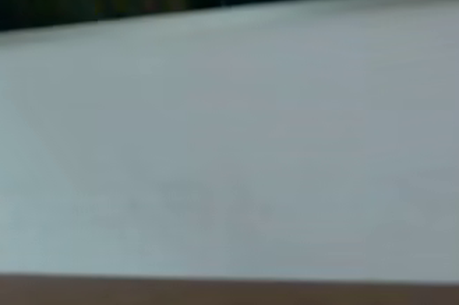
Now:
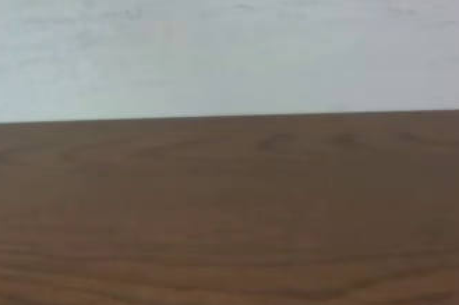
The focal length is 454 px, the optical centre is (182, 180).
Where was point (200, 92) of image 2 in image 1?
[234, 257]
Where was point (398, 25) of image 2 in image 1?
[417, 206]
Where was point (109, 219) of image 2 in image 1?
out of view
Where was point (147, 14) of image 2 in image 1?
[189, 188]
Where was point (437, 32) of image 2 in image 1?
[455, 214]
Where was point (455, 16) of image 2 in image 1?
out of view
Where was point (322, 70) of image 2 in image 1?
[349, 242]
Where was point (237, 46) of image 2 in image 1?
[269, 218]
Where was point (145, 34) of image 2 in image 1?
[186, 204]
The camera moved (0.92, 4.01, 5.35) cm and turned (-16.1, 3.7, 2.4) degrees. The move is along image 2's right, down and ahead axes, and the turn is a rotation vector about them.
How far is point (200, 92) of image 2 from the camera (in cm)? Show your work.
In image 1: (234, 257)
Lens distortion: small
With the camera's turn undone = (234, 257) rotated by (16.1, -3.7, -2.4) degrees = (204, 127)
Shift in y = 127 - 92 = 35 px
Pixels from centre = 127 - 180 = -53 px
Depth = (focal length * move down - pixels from centre * move ahead) / shift = (454 * 4.01 - (-53) * 5.35) / 35 = (1820.54 - (-283.55)) / 35 = 2104.09 / 35 = 60.1 cm
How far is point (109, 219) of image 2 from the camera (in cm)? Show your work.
In image 1: out of view, so can't triangulate
Estimated depth ≈ 42.8 cm
